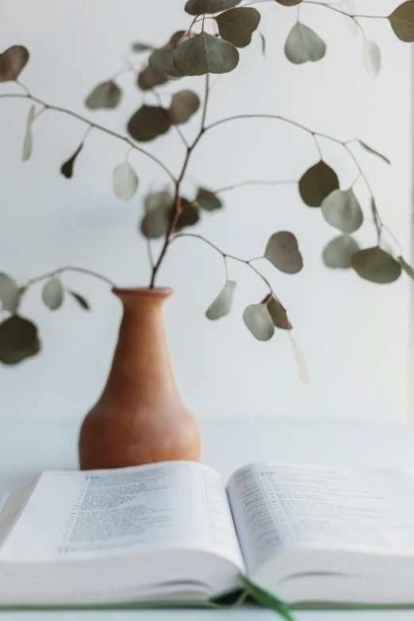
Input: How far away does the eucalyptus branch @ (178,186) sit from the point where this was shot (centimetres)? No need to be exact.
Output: 104
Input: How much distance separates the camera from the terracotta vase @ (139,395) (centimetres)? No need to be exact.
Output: 102
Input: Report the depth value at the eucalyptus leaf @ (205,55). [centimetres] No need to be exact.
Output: 88
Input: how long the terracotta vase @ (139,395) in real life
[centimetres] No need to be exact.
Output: 18
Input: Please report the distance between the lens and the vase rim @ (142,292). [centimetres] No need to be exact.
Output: 101
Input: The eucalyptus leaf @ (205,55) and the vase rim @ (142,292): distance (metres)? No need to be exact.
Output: 0.26
